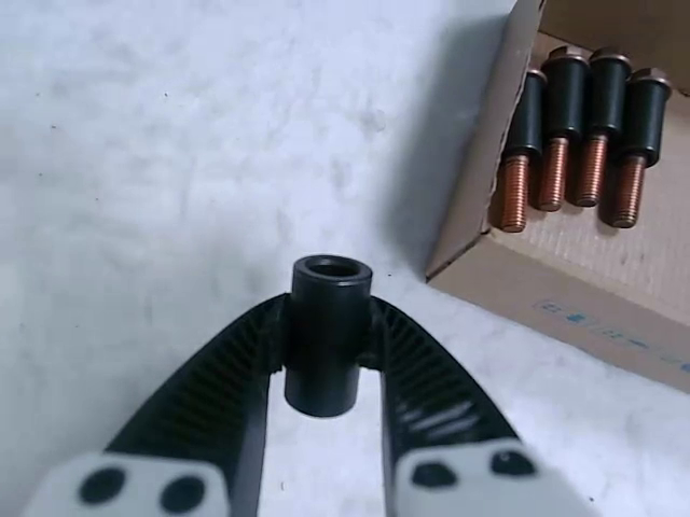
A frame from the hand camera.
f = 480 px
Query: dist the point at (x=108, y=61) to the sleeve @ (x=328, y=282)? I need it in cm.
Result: Roughly 16.4 cm in a straight line.
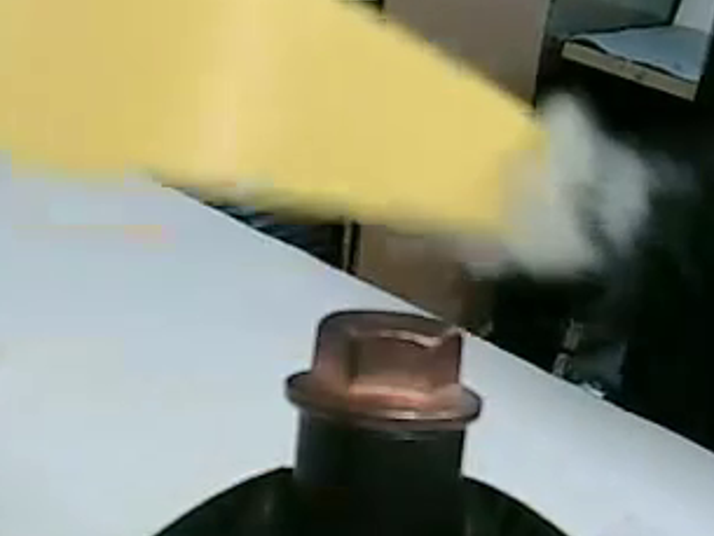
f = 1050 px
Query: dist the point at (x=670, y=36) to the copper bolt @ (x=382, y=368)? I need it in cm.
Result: Roughly 176.8 cm in a straight line.
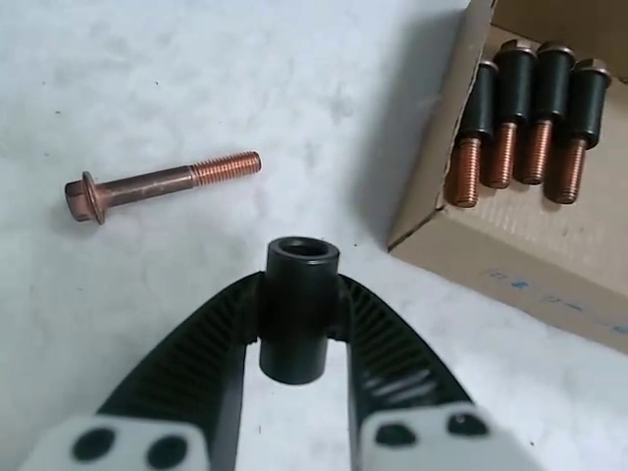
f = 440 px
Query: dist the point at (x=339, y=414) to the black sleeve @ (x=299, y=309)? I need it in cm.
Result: Roughly 6.7 cm in a straight line.
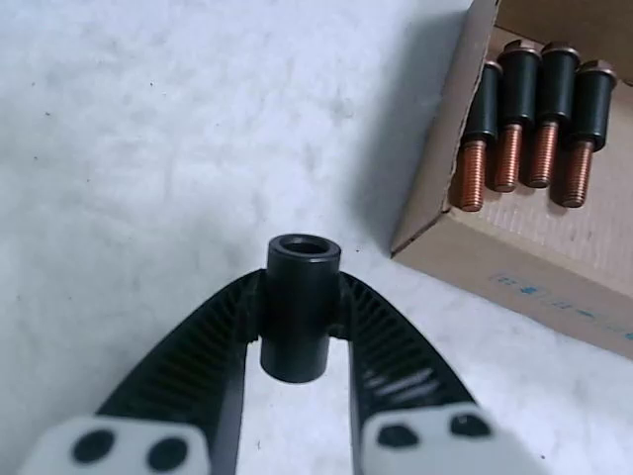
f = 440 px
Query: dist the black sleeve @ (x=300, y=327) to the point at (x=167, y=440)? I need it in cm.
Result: Roughly 4.9 cm in a straight line.
